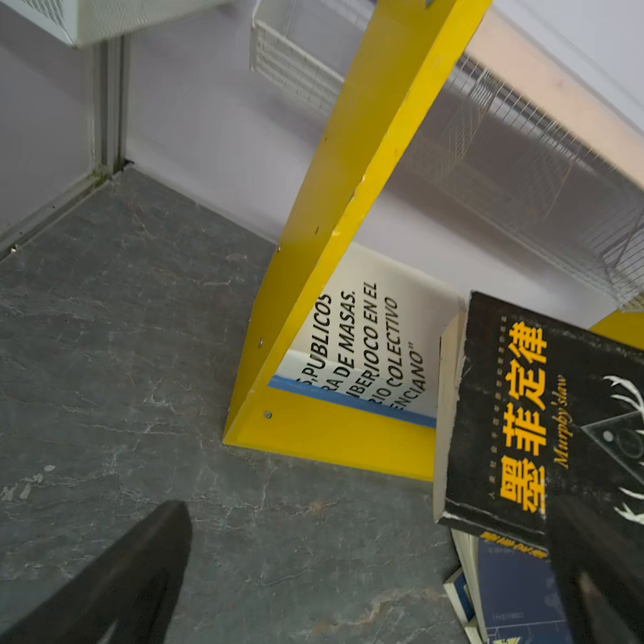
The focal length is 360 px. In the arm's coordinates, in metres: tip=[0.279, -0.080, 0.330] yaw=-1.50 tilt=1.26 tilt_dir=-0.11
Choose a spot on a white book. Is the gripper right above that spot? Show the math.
White book: at (363, 354)
Going straight down, the gripper lands at: (173, 632)
Error right in the image ≈ 0.079 m
Error up in the image ≈ 0.170 m
Image right, in the arm's axes = (cos(yaw), sin(yaw)) = (cos(-1.50), sin(-1.50)) = (0.071, -0.997)
Image up, in the arm's axes = (-sin(yaw), cos(yaw)) = (0.997, 0.071)
Move = error right × image right + error up × image up = 0.079 × (0.071, -0.997) + 0.170 × (0.997, 0.071) = (0.175, -0.067) m
Target = tip + move = (0.279, -0.080) + (0.175, -0.067) = (0.454, -0.147) m
Length of the move = √(0.175² + (-0.067)²) = 0.187 m
Lined up (within 0.02 m)? 0.187 ≥ 0.02, so no
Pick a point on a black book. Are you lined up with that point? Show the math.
Black book: at (567, 412)
Going straight down, the gripper lands at: (173, 632)
Error right in the image ≈ 0.163 m
Error up in the image ≈ 0.086 m
Image right, in the arm's axes = (cos(yaw), sin(yaw)) = (cos(-1.50), sin(-1.50)) = (0.071, -0.997)
Image up, in the arm's axes = (-sin(yaw), cos(yaw)) = (0.997, 0.071)
Move = error right × image right + error up × image up = 0.163 × (0.071, -0.997) + 0.086 × (0.997, 0.071) = (0.097, -0.156) m
Target = tip + move = (0.279, -0.080) + (0.097, -0.156) = (0.376, -0.236) m
Length of the move = √(0.097² + (-0.156)²) = 0.184 m
Lined up (within 0.02 m)? 0.184 ≥ 0.02, so no
